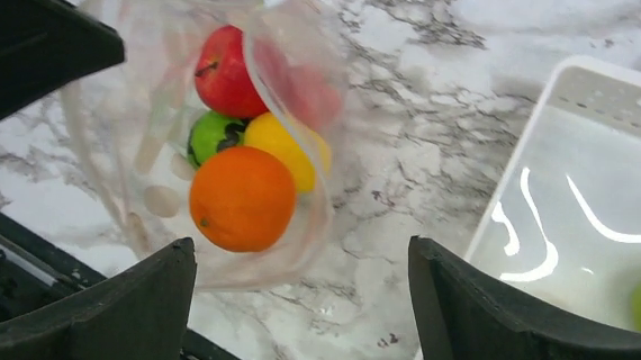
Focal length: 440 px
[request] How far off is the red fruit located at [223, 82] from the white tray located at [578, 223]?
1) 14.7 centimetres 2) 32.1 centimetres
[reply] 2) 32.1 centimetres
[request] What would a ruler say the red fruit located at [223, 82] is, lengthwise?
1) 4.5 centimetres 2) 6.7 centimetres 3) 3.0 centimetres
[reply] 2) 6.7 centimetres
